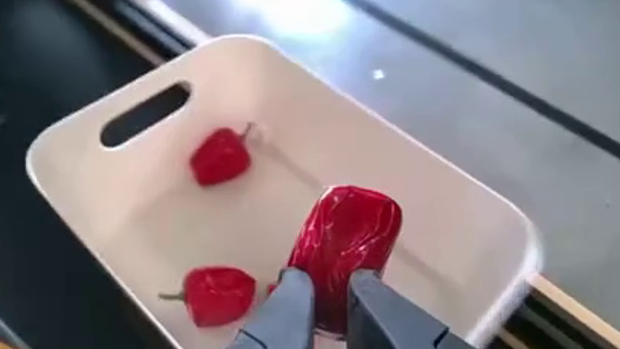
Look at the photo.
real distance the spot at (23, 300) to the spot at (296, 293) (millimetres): 228
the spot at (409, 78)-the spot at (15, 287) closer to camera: spot at (15, 287)
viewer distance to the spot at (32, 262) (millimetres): 268
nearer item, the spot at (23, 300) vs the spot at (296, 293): spot at (296, 293)
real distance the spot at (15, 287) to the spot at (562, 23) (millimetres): 2116
